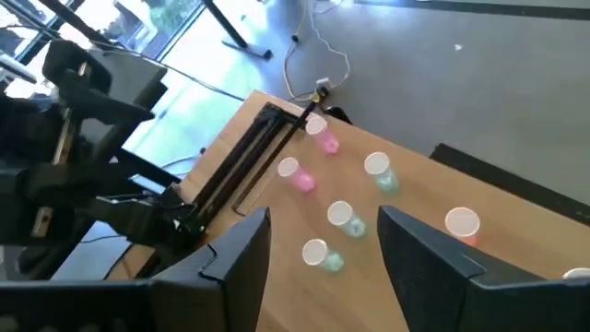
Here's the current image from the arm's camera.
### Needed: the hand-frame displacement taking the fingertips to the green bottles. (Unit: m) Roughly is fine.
Right 0.03 m, down 0.10 m, forward 0.17 m.

